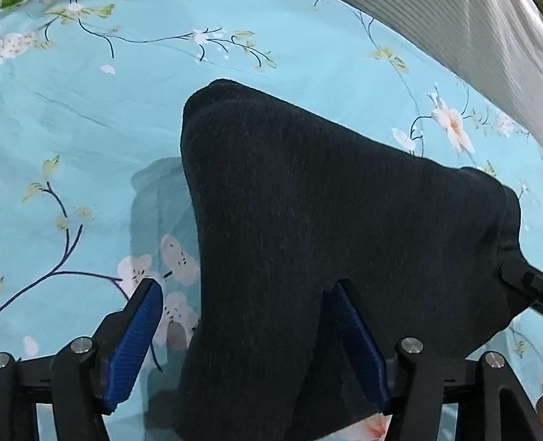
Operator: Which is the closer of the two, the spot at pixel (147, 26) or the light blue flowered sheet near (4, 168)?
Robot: light blue flowered sheet near (4, 168)
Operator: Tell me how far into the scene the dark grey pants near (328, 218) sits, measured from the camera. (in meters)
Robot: 0.121
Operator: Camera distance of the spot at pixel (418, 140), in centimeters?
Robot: 33.0
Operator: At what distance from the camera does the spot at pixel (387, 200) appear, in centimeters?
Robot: 13.6
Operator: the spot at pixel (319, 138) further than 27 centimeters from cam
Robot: Nope.
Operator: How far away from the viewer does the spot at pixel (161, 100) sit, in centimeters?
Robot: 20.4
